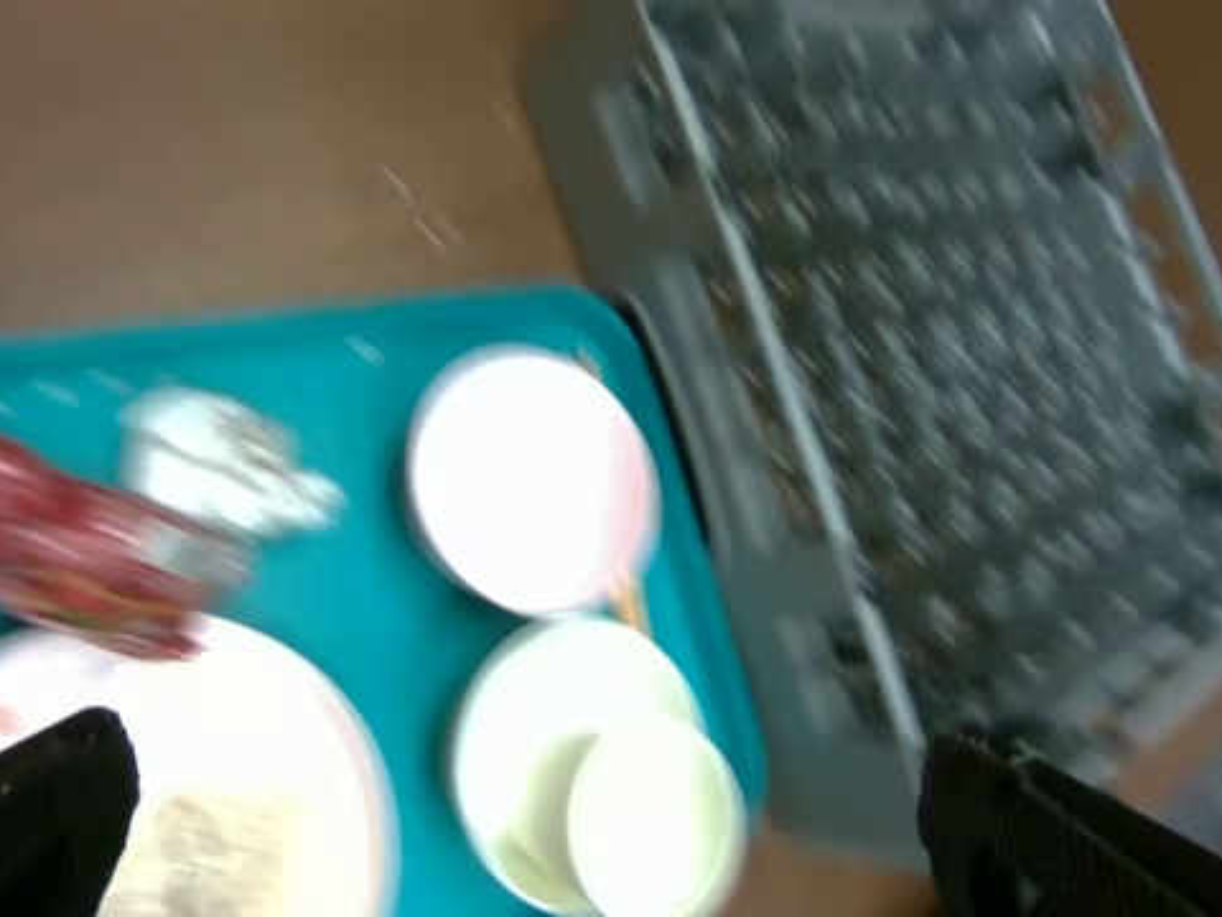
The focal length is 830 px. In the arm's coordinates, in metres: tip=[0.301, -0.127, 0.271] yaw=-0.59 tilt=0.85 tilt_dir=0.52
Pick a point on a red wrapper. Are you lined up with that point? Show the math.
Red wrapper: at (82, 559)
Going straight down, the gripper lands at: (214, 715)
Offset right in the image ≈ -0.054 m
Offset up in the image ≈ 0.056 m
Image right, in the arm's axes = (cos(yaw), sin(yaw)) = (cos(-0.59), sin(-0.59)) = (0.831, -0.556)
Image up, in the arm's axes = (-sin(yaw), cos(yaw)) = (0.556, 0.831)
Move = offset right · image right + offset up · image up = -0.054 · (0.831, -0.556) + 0.056 · (0.556, 0.831) = (-0.014, 0.077) m
New position = tip + move = (0.301, -0.127) + (-0.014, 0.077) = (0.287, -0.050) m
Distance to move = √((-0.014)² + 0.077²) = 0.078 m
Lined up (within 0.02 m)? 0.078 ≥ 0.02, so no
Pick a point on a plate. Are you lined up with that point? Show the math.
Plate: at (258, 755)
Going straight down, the gripper lands at: (214, 715)
Offset right in the image ≈ 0.019 m
Offset up in the image ≈ -0.015 m
Image right, in the arm's axes = (cos(yaw), sin(yaw)) = (cos(-0.59), sin(-0.59)) = (0.831, -0.556)
Image up, in the arm's axes = (-sin(yaw), cos(yaw)) = (0.556, 0.831)
Move = offset right · image right + offset up · image up = 0.019 · (0.831, -0.556) + (-0.015) · (0.556, 0.831) = (0.007, -0.023) m
New position = tip + move = (0.301, -0.127) + (0.007, -0.023) = (0.308, -0.150) m
Distance to move = √(0.007² + (-0.023)²) = 0.024 m
Lined up (within 0.02 m)? 0.024 ≥ 0.02, so no
